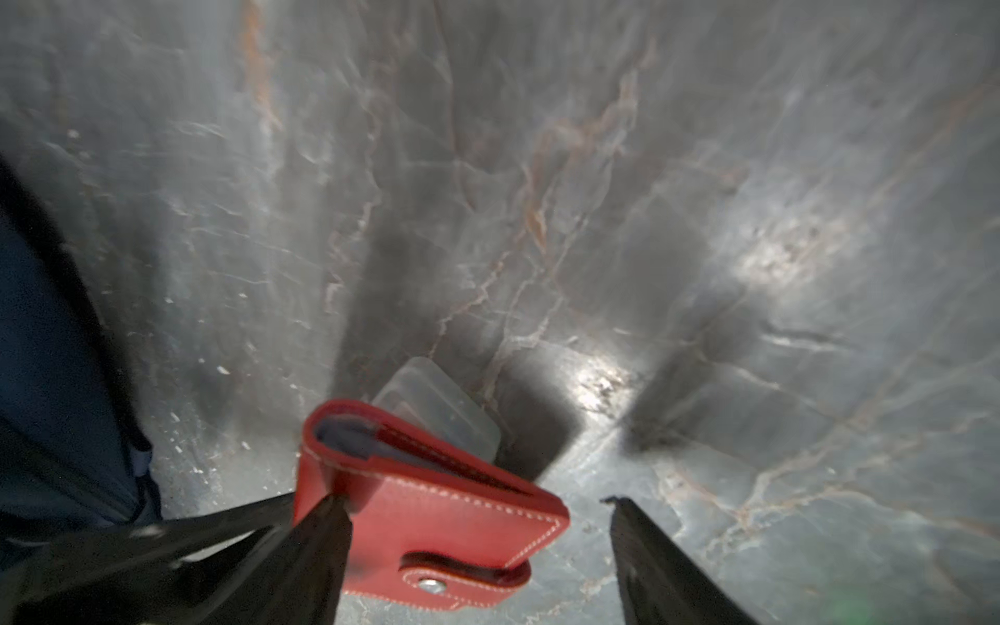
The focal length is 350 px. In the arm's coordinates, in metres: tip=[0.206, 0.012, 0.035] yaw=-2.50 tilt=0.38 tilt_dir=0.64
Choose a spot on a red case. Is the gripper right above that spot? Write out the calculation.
Red case: at (460, 528)
Where the gripper would land: (487, 512)
Error right in the picture ~ -0.006 m
Error up in the picture ~ -0.003 m
Picture right, in the arm's axes = (cos(yaw), sin(yaw)) = (cos(-2.50), sin(-2.50)) = (-0.801, -0.598)
Picture up, in the arm's axes = (-sin(yaw), cos(yaw)) = (0.598, -0.801)
Move = error right * picture right + error up * picture up = -0.006 * (-0.801, -0.598) + (-0.003) * (0.598, -0.801) = (0.003, 0.006) m
New position = tip + move = (0.206, 0.012) + (0.003, 0.006) = (0.209, 0.018) m
Length of the move = sqrt(0.003**2 + 0.006**2) = 0.007 m
Lined up (within 0.02 m)? 0.007 < 0.02, so yes
